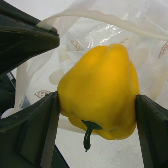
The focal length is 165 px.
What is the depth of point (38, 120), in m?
0.092
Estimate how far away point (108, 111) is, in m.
0.114
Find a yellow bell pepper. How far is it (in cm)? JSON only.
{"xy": [101, 88], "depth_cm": 11.7}
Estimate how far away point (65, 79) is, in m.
0.137
